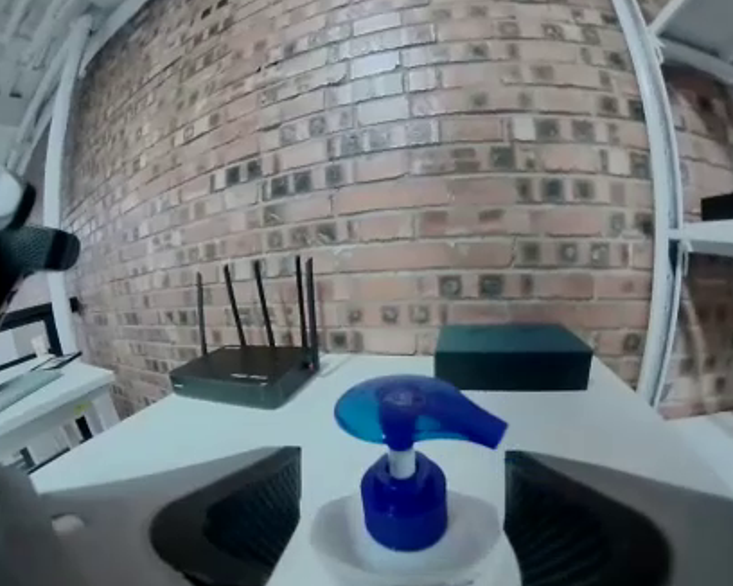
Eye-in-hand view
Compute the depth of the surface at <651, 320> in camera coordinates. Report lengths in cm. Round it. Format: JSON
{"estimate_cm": 35}
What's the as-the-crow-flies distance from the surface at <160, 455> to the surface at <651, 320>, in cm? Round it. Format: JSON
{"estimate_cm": 82}
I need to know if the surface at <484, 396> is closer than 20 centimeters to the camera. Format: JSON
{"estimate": false}
